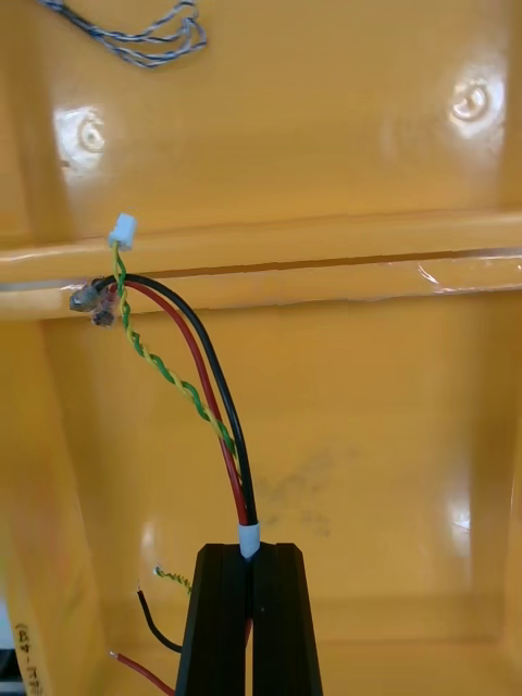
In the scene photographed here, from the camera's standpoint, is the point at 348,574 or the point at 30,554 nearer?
the point at 30,554

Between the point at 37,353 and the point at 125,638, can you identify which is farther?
the point at 125,638

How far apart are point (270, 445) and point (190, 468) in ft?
0.185

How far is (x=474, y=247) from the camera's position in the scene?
186 mm

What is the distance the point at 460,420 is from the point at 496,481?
5.3 cm

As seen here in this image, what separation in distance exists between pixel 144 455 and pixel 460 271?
0.724 ft

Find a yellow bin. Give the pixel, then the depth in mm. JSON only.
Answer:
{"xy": [370, 413], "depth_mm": 277}

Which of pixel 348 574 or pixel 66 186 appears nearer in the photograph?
pixel 66 186

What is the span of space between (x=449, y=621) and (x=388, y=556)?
0.076 m

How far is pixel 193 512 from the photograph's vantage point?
0.984 ft

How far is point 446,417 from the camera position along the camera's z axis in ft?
0.906

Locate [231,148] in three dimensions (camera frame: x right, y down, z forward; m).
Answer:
(-0.012, -0.112, 0.239)

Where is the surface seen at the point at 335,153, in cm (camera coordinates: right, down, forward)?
(4.7, -10.8, 23.9)

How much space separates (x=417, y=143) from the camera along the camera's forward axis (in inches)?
9.29

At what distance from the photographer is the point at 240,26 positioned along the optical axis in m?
0.224

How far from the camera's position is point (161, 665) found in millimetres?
320

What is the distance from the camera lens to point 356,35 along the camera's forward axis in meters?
0.224

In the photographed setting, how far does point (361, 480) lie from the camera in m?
0.289
